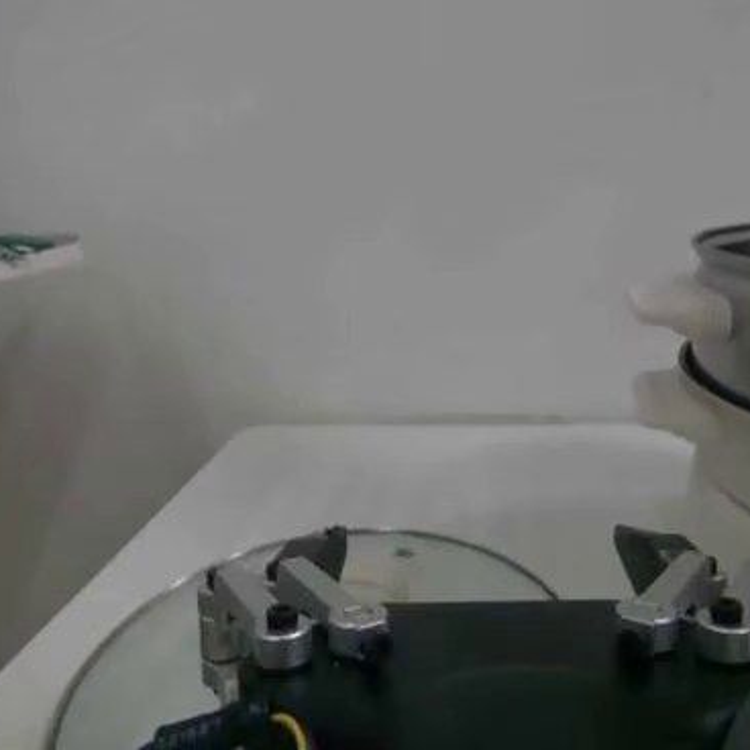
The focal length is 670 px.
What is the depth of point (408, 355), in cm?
70.8
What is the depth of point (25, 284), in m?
0.720
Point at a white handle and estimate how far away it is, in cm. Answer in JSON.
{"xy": [671, 410], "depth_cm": 36.8}
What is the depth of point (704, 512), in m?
0.379
